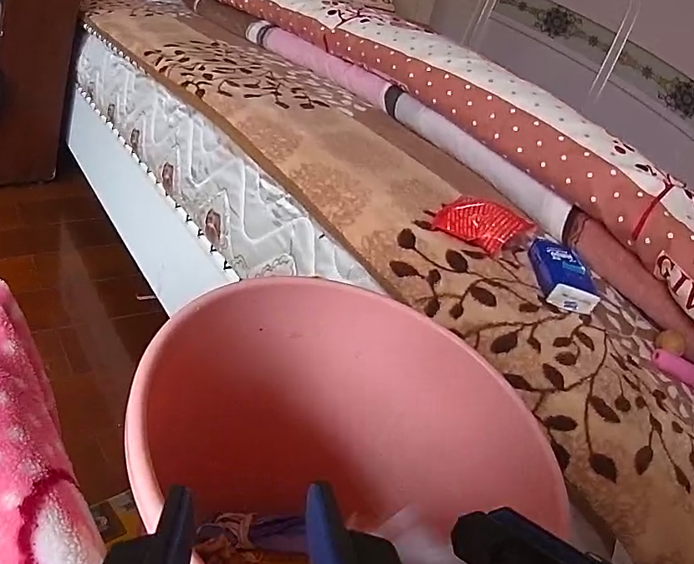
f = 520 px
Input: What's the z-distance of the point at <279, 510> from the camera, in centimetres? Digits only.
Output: 37.9
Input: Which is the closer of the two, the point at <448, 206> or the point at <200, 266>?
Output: point at <448, 206>
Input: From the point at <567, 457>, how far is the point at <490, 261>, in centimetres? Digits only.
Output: 19.6
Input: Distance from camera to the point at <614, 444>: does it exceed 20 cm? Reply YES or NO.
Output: YES
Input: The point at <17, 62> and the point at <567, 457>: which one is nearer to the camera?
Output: point at <567, 457>
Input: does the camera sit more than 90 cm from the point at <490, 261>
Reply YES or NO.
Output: NO
